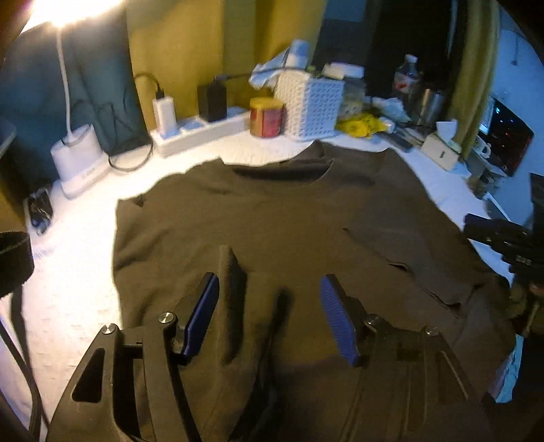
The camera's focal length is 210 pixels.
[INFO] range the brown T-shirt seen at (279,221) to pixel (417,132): 47.5 cm
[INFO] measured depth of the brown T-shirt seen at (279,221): 21.4 cm
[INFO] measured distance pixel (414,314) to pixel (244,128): 37.6 cm
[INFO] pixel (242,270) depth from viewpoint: 17.4 cm
